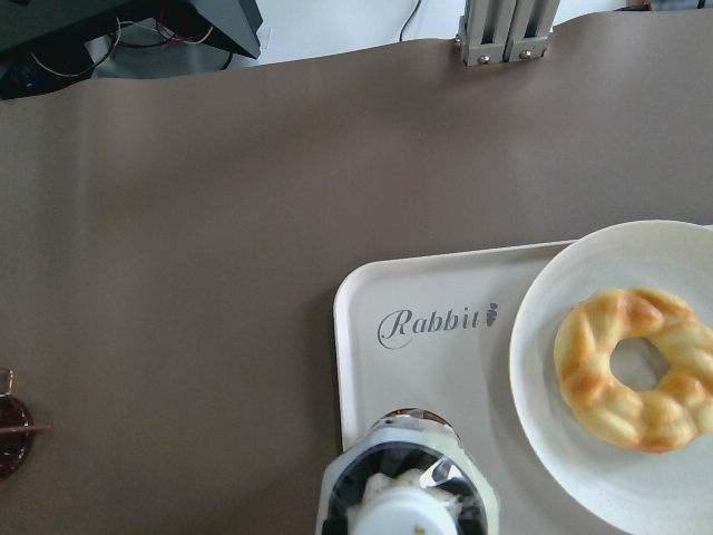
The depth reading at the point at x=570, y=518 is 33 cm.
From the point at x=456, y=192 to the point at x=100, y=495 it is 34 cm.
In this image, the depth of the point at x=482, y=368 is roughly 36 cm.
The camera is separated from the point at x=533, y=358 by 35 cm.
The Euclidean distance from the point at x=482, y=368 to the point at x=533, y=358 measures 3 cm.
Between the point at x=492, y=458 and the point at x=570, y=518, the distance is 6 cm.
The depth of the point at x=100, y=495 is 37 cm.
